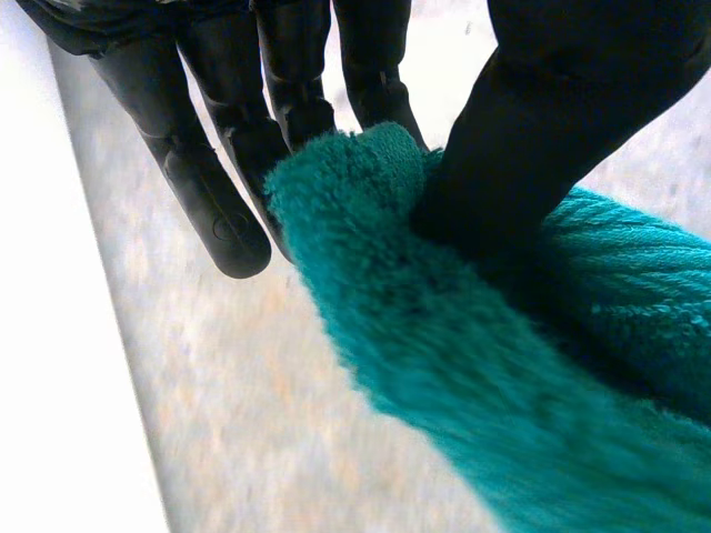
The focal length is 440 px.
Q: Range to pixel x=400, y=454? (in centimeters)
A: About 62.4 centimeters.
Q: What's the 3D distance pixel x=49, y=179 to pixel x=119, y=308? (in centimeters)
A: About 26.1 centimeters.
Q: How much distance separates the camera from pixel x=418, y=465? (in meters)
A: About 0.616 meters.
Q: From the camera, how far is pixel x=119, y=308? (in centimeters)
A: About 75.2 centimeters.
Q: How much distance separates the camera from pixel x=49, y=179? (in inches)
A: About 30.0 inches.
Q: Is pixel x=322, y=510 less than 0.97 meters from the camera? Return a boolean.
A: True
